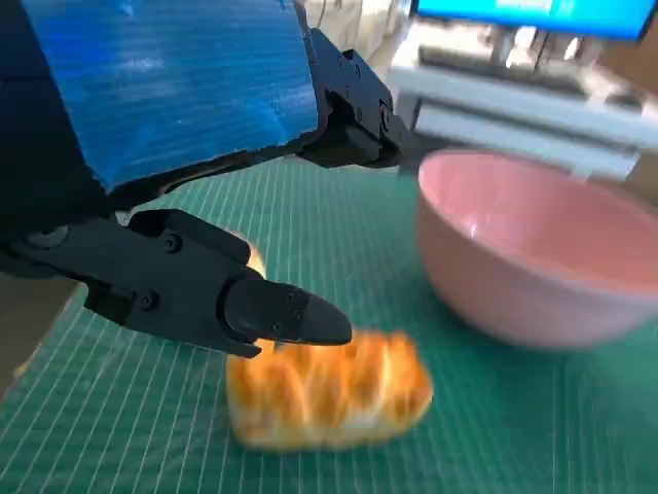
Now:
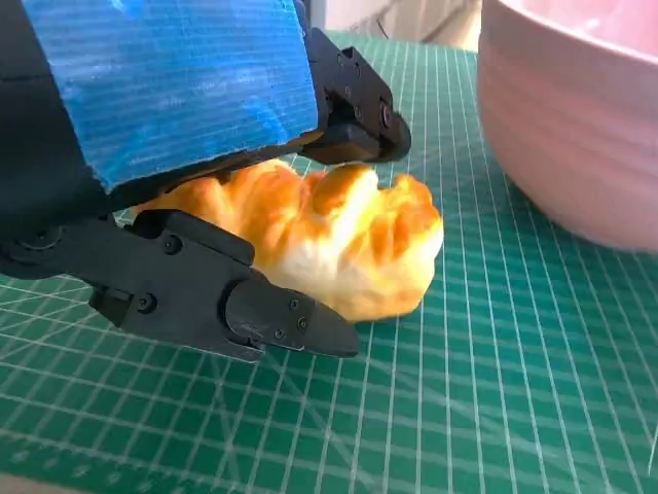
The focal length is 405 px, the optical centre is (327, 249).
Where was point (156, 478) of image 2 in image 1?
out of view
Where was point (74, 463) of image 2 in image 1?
out of view
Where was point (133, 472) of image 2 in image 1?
out of view
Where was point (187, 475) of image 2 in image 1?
out of view
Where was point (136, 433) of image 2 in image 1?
out of view
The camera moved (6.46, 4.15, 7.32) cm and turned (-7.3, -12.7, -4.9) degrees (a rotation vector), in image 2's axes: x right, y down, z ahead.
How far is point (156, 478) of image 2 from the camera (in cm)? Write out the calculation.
Same point in image 1: out of view, so can't triangulate
Depth ~ 11.3 cm
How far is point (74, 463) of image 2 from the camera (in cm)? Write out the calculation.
Same point in image 1: out of view, so can't triangulate
Depth ~ 11.4 cm
